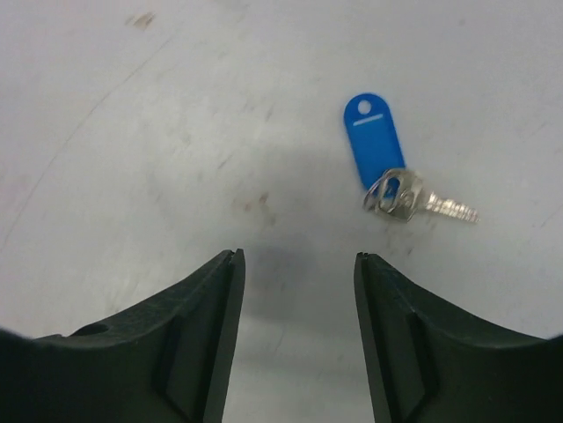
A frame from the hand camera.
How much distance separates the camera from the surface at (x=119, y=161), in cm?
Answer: 17.4cm
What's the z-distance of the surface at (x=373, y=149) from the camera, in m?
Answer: 0.173m
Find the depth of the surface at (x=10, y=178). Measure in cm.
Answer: 17.4cm
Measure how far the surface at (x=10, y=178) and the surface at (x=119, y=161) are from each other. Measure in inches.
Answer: 1.9in
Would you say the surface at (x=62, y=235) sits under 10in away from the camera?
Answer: Yes
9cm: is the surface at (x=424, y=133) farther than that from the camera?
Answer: Yes
